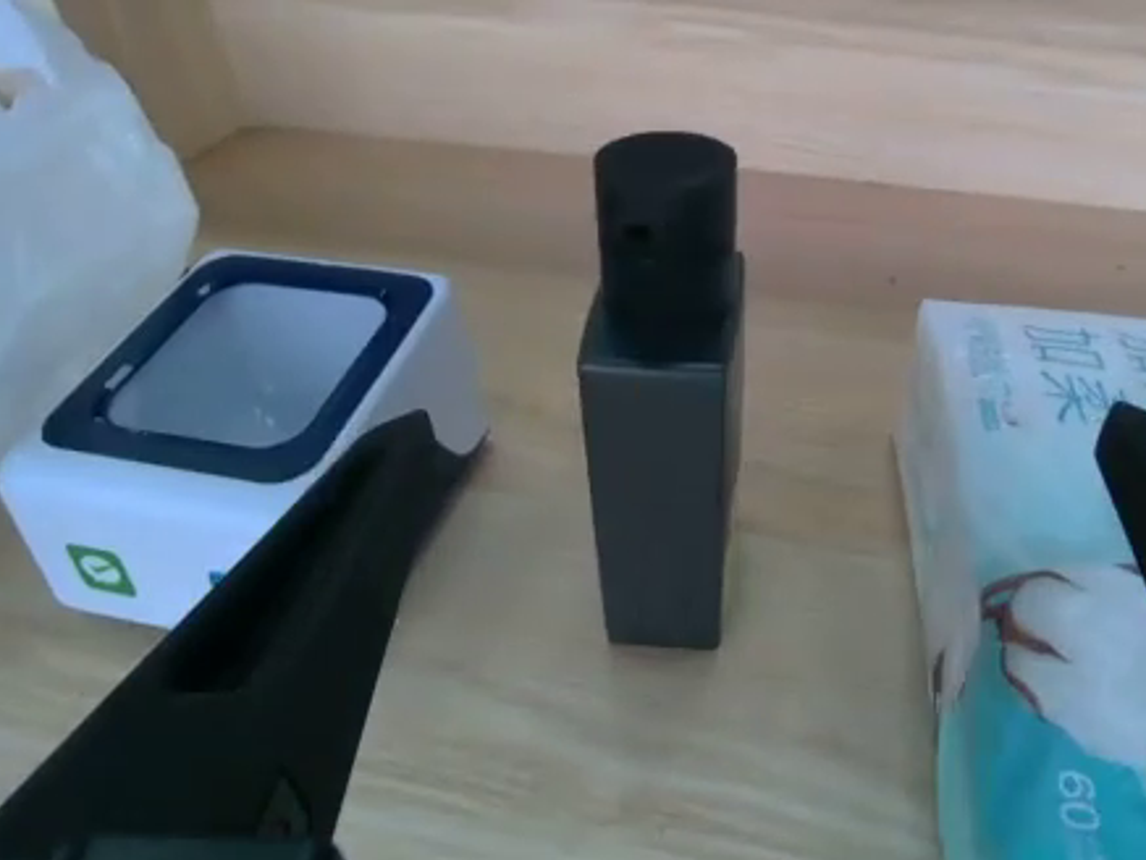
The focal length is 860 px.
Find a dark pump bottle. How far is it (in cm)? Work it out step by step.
Pixel: (662, 449)
Edge pixels: (582, 386), (739, 393)
Span in pixels = sqrt((739 - 582)**2 + (393 - 386)**2) = 157 px
Actual span ~ 3.3 cm
Depth = focal length * actual span / span in pixels = 860 * 3.3 / 157 = 18.1 cm
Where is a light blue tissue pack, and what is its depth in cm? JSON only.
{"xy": [1029, 525], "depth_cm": 20.2}
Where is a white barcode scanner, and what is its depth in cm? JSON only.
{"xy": [242, 397], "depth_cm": 25.3}
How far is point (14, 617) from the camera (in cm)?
25.9
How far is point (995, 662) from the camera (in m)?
0.18
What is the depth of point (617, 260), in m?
0.17
